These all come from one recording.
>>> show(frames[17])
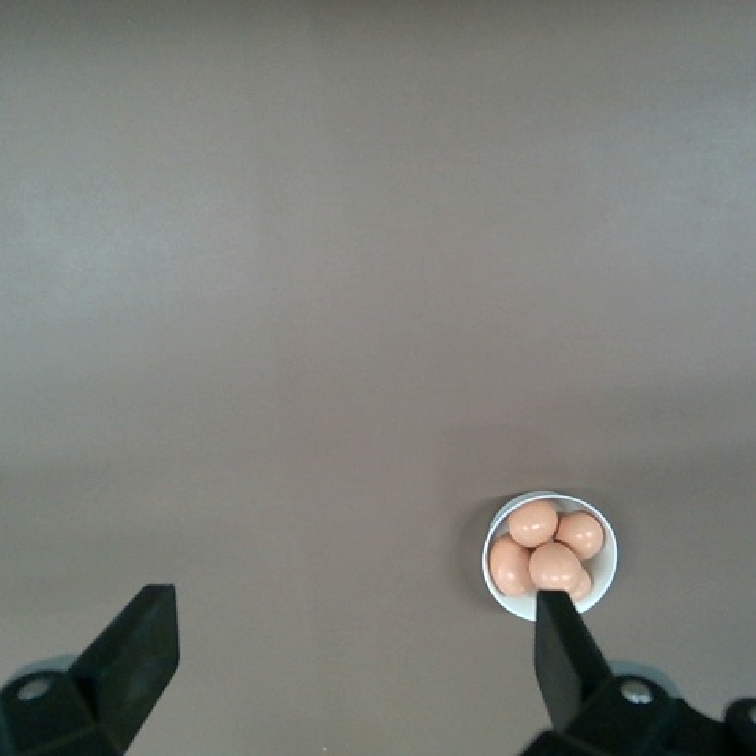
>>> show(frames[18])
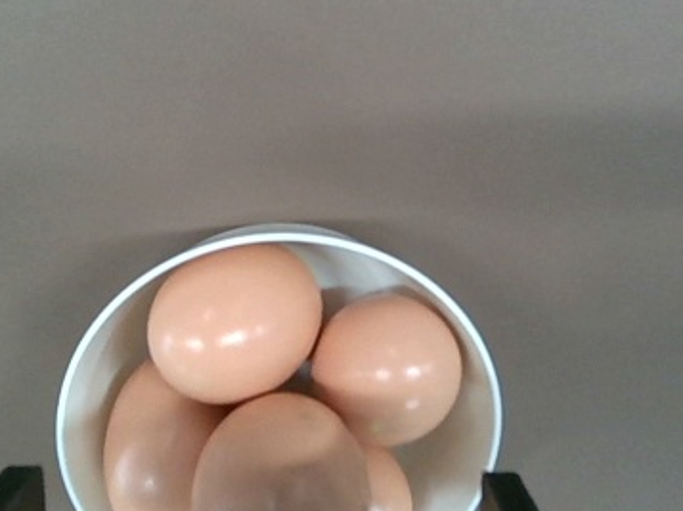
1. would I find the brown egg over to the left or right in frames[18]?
Left
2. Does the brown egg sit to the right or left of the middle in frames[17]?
Right
